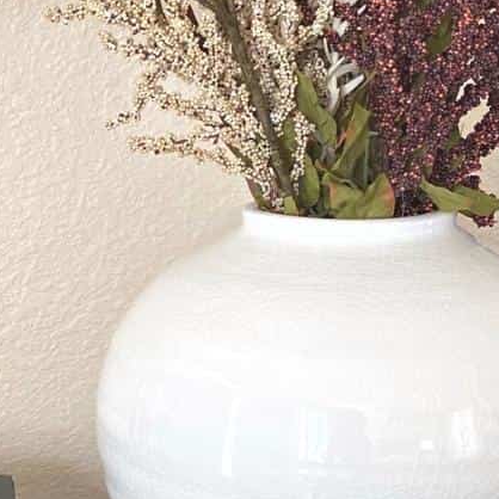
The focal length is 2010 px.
distance from the vase rim at (x=346, y=227) to the white ceramic vase at (x=346, y=498): 14.2 centimetres
the spot at pixel (x=330, y=137) distance from the spot at pixel (x=380, y=426): 16.0 centimetres
greater camera distance (the vase rim, the spot at pixel (x=48, y=131)): The spot at pixel (x=48, y=131)
measured depth of the white ceramic vase: 100.7 centimetres
viewer distance to the spot at pixel (x=330, y=137): 107.3 centimetres
depth at the spot at pixel (x=438, y=203): 105.5 centimetres
camera range to the spot at pixel (x=380, y=426): 100.5 centimetres
